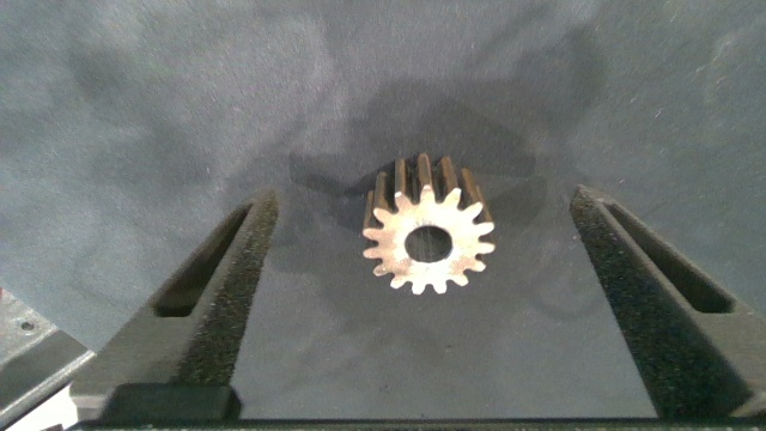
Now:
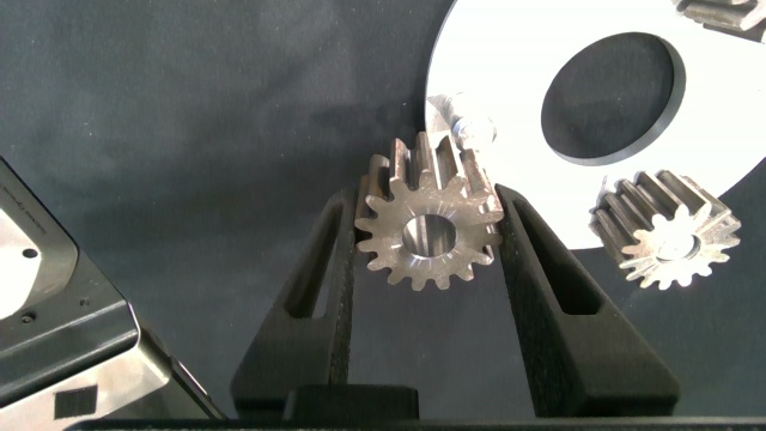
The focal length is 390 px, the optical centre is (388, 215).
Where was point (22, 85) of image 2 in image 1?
out of view
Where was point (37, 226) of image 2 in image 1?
out of view
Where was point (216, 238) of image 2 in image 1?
[41, 148]
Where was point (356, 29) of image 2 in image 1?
out of view
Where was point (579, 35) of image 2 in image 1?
out of view
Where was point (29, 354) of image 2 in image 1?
out of view
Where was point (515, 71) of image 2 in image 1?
out of view
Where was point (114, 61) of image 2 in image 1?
out of view
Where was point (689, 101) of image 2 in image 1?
out of view
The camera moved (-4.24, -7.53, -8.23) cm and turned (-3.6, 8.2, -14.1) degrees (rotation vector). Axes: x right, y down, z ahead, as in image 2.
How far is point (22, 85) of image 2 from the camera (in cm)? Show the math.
Same point in image 1: out of view, so can't triangulate
Estimated depth ≈ 15.6 cm
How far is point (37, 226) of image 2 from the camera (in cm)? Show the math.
Same point in image 1: out of view, so can't triangulate
Estimated depth ≈ 26.3 cm
